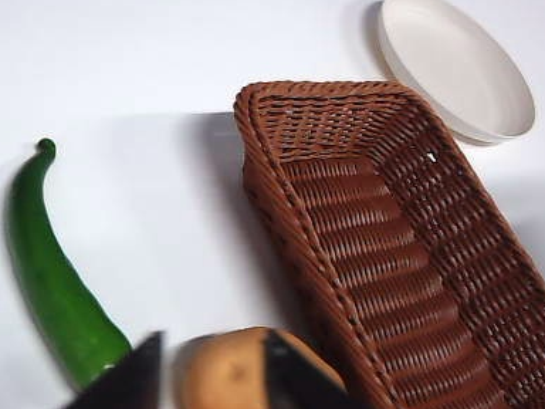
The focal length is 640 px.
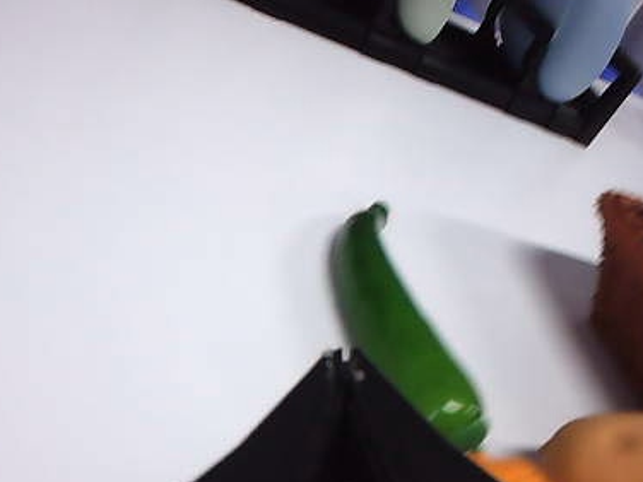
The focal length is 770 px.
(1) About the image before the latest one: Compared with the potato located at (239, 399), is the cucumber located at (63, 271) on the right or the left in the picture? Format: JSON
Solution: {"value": "left"}
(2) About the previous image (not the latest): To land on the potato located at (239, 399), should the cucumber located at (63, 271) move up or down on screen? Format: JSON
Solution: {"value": "down"}
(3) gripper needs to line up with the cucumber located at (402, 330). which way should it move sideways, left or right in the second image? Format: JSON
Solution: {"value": "right"}
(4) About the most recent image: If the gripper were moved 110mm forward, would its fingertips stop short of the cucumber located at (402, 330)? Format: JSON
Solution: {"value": true}
